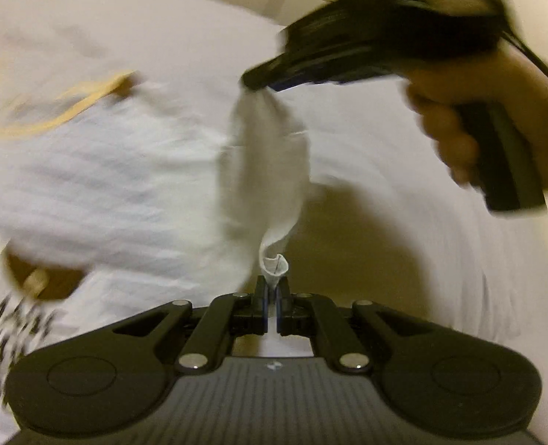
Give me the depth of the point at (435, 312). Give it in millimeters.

~221 mm

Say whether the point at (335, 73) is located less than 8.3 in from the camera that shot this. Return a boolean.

True

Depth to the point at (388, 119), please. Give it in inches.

~13.8 in

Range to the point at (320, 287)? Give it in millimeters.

~200 mm

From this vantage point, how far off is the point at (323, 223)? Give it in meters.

~0.231 m

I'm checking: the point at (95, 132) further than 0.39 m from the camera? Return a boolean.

False

